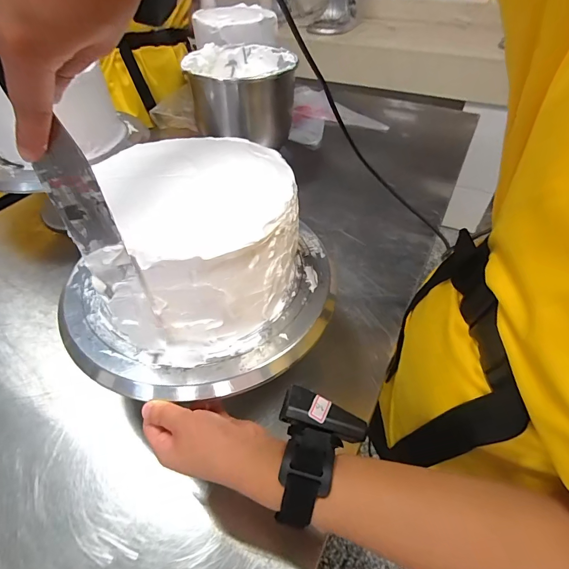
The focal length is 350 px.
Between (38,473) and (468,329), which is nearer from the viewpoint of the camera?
(468,329)

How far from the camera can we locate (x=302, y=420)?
283mm

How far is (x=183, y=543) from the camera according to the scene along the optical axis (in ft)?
1.083

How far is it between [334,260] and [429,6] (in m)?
1.773

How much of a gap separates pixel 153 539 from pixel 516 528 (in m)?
0.310

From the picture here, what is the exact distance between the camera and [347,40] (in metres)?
1.688

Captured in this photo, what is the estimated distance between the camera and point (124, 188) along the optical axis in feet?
0.981

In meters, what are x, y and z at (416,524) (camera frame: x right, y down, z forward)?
(0.082, 0.150, 0.217)

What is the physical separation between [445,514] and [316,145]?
2.762 feet

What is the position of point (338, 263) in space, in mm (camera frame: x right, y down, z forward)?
(91, -34, 593)

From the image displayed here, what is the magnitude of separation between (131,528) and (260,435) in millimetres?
189

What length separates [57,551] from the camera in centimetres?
32.4

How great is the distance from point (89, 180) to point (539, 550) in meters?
0.333

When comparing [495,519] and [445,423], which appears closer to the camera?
[495,519]

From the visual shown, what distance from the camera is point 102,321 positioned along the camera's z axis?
1.118 ft

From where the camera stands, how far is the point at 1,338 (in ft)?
1.585

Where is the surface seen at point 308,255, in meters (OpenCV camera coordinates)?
(0.027, -0.034, 0.412)

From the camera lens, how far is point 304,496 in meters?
0.237

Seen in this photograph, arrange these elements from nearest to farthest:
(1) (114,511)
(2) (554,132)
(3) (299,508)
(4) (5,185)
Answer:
(2) (554,132) → (3) (299,508) → (1) (114,511) → (4) (5,185)

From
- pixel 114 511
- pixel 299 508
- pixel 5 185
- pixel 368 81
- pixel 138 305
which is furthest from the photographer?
pixel 368 81

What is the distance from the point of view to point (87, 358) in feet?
1.036

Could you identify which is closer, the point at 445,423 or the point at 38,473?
the point at 445,423

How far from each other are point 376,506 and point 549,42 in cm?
31.8
